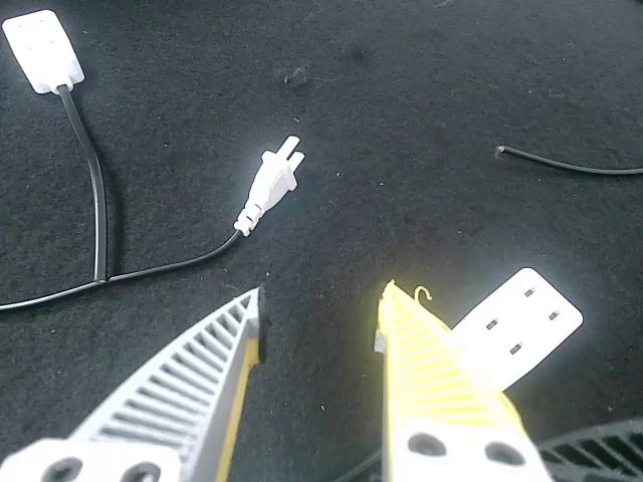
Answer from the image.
d(the black table at (x=422, y=90), the loose two-prong plug at (x=273, y=181)) (meters) = 0.129
farther target (point (x=105, y=339), the black table at (x=422, y=90)) = black table at (x=422, y=90)
camera-to-loose two-prong plug at (x=273, y=181) distance (meters) = 0.218
